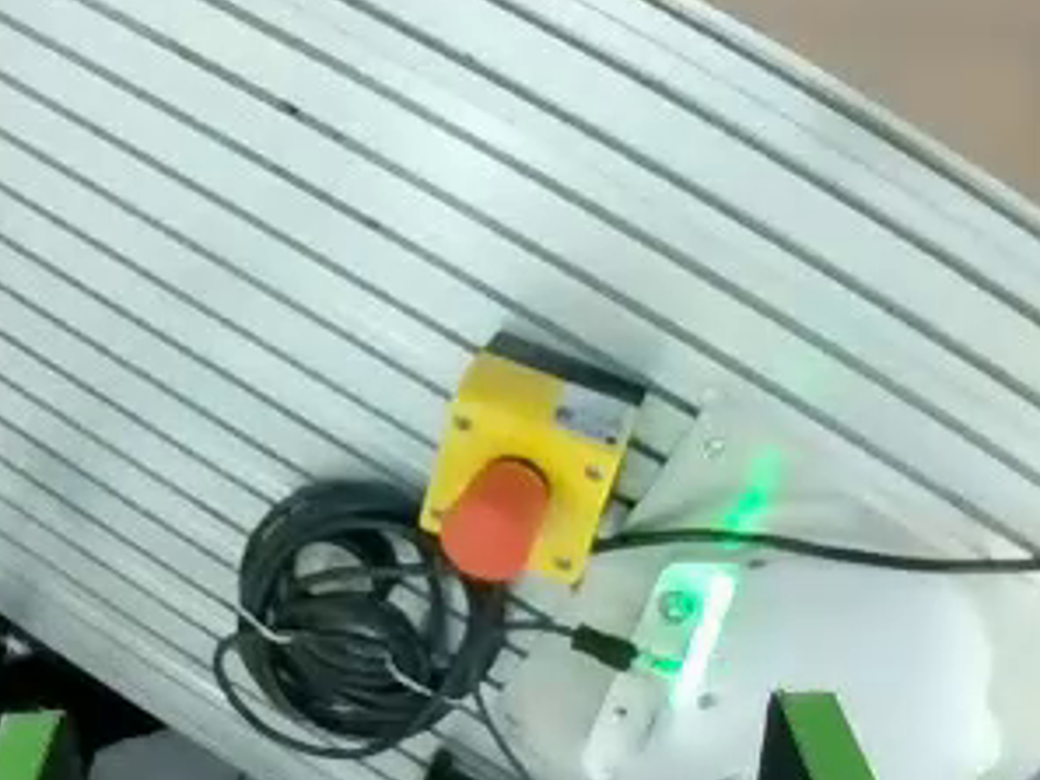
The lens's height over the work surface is 467mm.
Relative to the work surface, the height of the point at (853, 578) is 17mm.
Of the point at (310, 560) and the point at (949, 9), the point at (949, 9) is higher.
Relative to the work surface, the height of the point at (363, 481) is 0mm.
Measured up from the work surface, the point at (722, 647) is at 39mm.
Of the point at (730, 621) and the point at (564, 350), the point at (730, 621) is higher.
